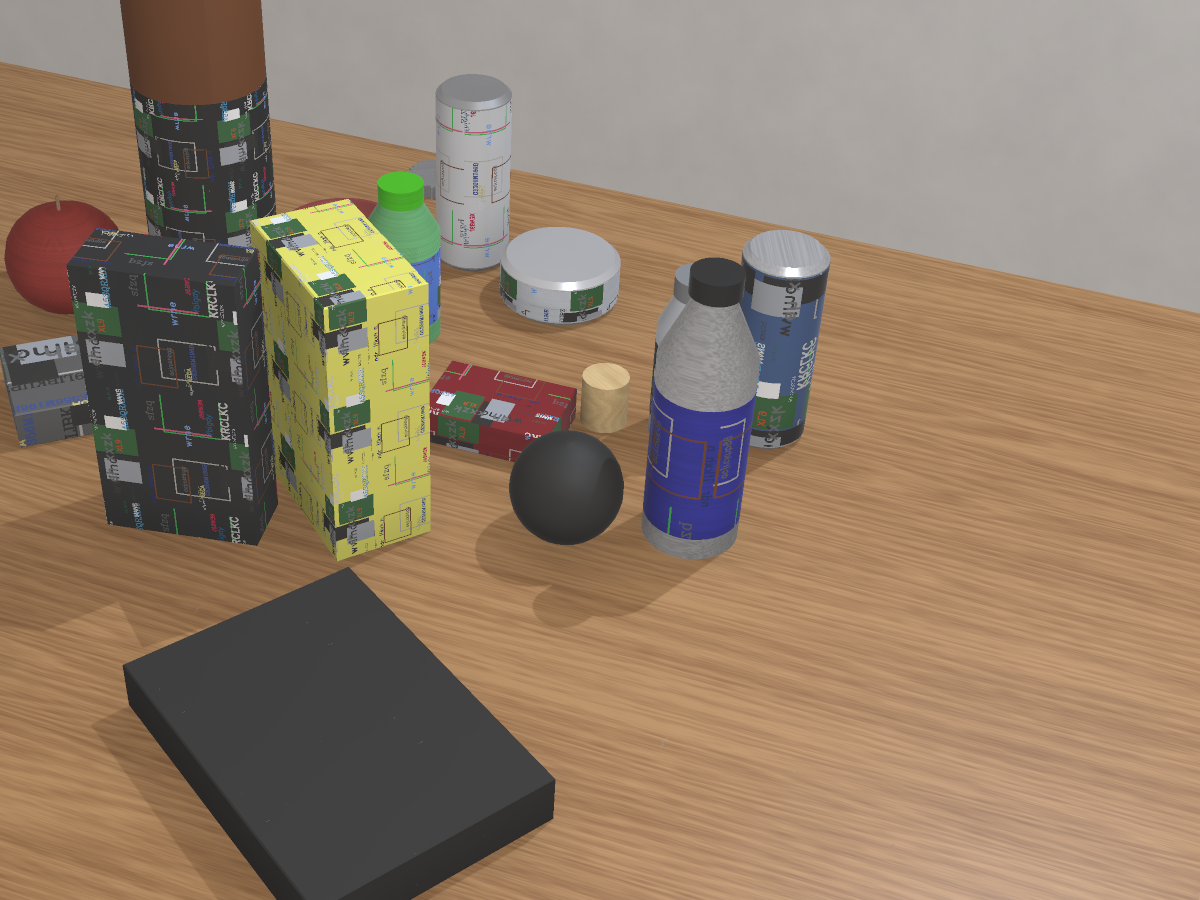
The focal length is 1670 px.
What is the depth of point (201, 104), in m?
1.068
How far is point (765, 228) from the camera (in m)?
1.296
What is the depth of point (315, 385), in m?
0.901
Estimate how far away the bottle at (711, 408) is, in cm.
93.3
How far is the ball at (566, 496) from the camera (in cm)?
95.2
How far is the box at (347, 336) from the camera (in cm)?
95.0
